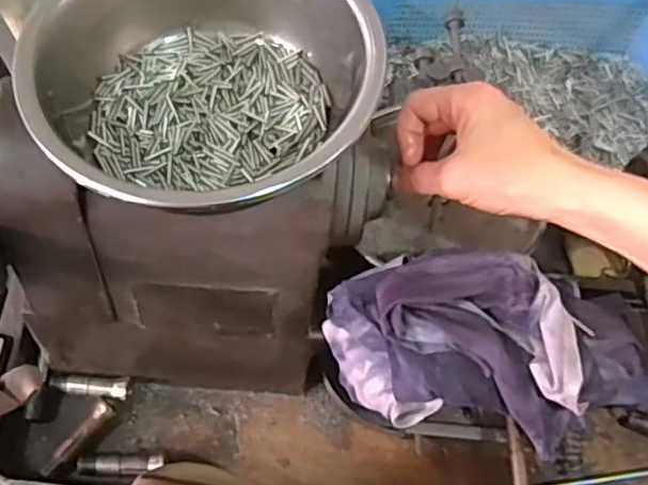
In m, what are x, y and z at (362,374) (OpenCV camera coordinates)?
(0.021, 0.079, 0.411)

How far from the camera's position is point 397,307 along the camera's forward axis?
38.0 centimetres

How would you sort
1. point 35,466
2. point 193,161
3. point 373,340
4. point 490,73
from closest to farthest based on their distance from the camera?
point 193,161
point 373,340
point 35,466
point 490,73

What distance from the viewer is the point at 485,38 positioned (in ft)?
2.382

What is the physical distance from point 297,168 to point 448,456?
342 mm

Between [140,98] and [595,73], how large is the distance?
1.744 feet

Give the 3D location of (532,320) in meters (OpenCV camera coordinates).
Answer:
(0.108, 0.041, 0.378)

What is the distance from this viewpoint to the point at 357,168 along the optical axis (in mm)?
395

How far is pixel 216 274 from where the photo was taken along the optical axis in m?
0.441

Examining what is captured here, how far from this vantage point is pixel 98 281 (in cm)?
44.8

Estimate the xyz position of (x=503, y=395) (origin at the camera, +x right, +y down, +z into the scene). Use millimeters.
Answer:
(95, 83, 383)

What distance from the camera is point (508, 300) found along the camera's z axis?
1.268 feet

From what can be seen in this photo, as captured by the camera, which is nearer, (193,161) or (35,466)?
(193,161)

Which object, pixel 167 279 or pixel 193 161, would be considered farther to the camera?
pixel 167 279

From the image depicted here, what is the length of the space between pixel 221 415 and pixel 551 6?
51.3cm

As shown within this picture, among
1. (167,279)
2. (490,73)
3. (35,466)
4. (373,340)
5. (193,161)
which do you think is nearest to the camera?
(193,161)

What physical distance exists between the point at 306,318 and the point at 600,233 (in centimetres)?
20.6

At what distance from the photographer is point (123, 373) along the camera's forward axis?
0.584 m

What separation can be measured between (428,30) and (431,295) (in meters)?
0.431

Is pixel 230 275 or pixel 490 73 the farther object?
pixel 490 73

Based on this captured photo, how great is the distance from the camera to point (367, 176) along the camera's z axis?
0.397 meters

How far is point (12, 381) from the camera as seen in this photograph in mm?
366

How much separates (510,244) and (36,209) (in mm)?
315
